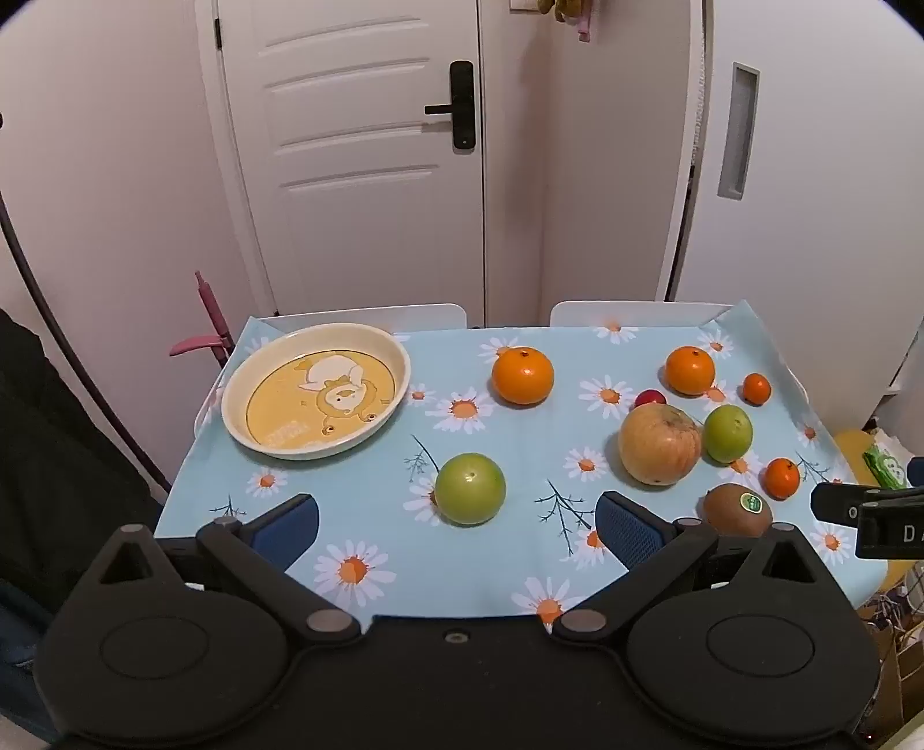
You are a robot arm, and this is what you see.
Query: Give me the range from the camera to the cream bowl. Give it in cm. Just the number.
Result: 48.8
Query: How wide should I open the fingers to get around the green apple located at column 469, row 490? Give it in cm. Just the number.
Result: 5.2
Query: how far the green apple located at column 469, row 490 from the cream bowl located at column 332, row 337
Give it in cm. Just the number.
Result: 27.9
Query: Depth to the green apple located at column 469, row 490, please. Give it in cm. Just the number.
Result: 30.2
